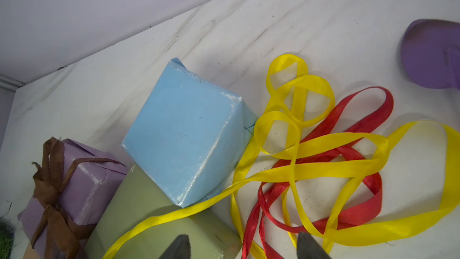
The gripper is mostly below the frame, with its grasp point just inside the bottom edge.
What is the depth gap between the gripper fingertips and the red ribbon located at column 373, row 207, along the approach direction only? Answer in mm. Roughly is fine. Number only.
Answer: 78
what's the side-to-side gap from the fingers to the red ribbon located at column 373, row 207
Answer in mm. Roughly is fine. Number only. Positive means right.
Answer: 140
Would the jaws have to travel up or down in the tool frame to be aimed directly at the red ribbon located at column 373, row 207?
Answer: down
